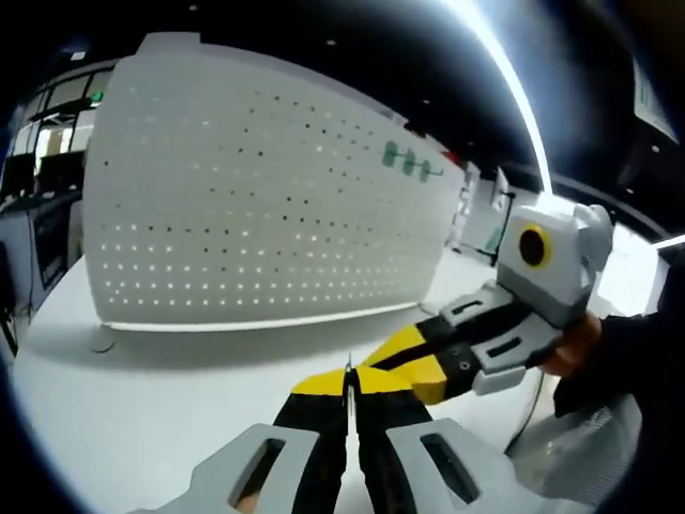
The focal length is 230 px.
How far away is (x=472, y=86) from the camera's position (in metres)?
1.841

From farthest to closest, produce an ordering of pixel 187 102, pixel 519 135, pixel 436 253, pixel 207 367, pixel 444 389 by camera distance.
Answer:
pixel 519 135, pixel 436 253, pixel 207 367, pixel 187 102, pixel 444 389

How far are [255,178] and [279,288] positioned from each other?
0.542 ft

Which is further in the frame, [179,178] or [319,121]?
[319,121]

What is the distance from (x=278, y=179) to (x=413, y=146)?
257 millimetres

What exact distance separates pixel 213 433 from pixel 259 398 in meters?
0.074

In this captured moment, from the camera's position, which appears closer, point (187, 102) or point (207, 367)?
point (187, 102)

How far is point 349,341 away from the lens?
0.370 metres

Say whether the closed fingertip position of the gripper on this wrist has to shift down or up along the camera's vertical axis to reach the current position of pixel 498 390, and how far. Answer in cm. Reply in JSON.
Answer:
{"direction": "down", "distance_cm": 2.3}

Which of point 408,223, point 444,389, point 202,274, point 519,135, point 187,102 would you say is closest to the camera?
point 444,389

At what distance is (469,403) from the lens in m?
0.261

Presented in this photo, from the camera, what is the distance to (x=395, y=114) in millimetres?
2965

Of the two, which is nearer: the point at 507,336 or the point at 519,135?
the point at 507,336

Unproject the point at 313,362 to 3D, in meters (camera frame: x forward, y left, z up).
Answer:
(0.299, 0.047, -0.142)

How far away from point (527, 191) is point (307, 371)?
5169mm

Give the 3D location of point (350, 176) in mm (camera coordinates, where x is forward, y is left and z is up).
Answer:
(326, -6, 129)

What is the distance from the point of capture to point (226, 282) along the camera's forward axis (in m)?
0.281

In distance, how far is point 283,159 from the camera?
0.262 metres

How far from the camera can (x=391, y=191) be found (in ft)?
1.254

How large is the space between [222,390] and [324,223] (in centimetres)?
26.8

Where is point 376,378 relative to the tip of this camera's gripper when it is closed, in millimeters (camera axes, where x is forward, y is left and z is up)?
(-33, -16, -1)

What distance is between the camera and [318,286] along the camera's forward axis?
37.3 centimetres

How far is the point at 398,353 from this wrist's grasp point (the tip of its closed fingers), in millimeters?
34

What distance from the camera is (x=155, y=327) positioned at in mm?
240

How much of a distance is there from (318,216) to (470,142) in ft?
13.063

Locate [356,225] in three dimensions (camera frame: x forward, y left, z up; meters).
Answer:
(0.369, -0.017, 0.060)

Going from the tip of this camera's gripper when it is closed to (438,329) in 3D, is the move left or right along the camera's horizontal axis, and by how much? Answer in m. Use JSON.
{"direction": "right", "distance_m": 0.062}
